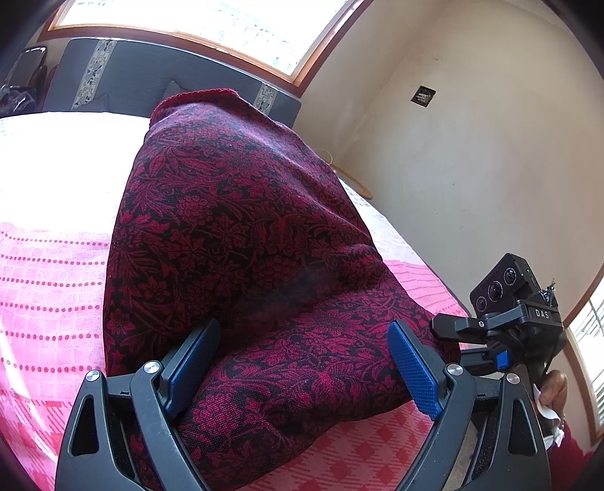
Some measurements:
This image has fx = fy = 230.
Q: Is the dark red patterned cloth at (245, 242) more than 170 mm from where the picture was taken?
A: no
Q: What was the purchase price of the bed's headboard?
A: The purchase price of the headboard cannot be determined from the photo.
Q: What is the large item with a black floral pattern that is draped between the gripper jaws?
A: A piece of patterned cloth.
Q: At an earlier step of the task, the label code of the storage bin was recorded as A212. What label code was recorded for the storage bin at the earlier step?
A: The label code recorded for the storage bin was A212.
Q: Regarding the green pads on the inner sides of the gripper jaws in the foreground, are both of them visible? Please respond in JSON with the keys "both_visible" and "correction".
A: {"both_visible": true, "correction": "The pads on the gripper jaws are blue, not green."}
